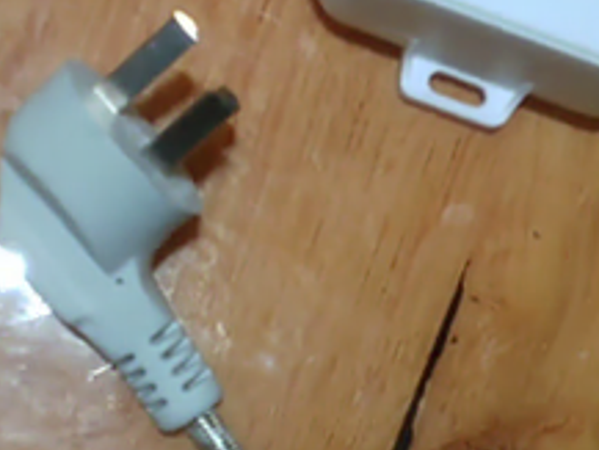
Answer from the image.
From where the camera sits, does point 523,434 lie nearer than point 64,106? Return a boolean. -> false
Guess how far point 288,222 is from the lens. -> 0.254 m
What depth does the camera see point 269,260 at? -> 0.252 m
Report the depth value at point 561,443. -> 0.255 m
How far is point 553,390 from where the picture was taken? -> 0.257 m
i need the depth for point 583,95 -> 0.250 m
